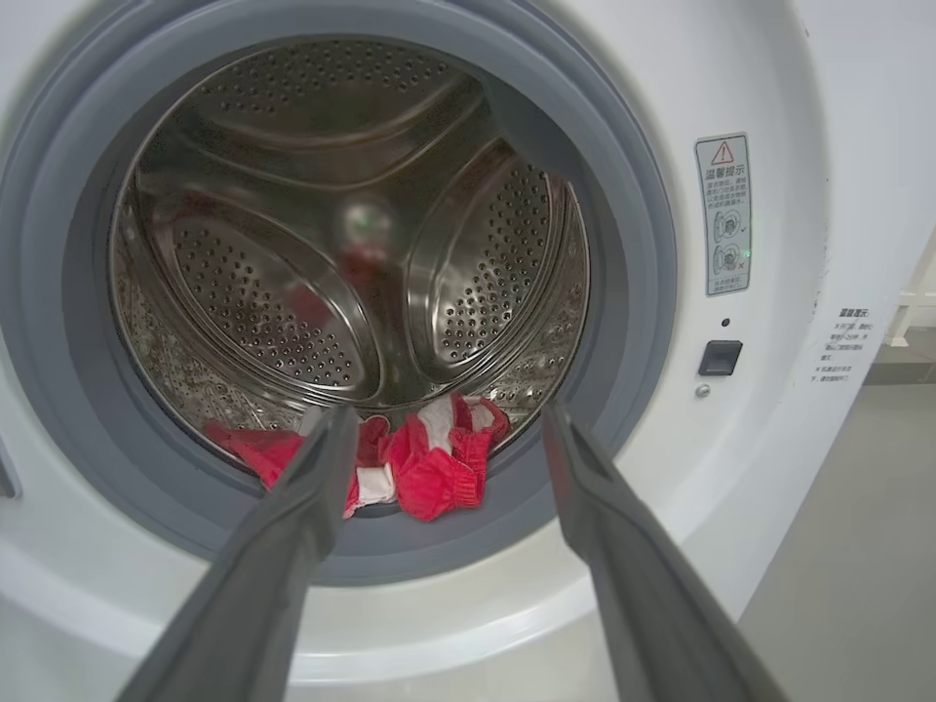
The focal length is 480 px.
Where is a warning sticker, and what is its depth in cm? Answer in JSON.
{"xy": [722, 149], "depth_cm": 22.4}
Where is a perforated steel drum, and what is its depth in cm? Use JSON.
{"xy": [350, 266], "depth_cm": 58.7}
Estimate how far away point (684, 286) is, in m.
0.26
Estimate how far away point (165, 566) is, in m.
0.29
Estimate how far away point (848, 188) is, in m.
0.22
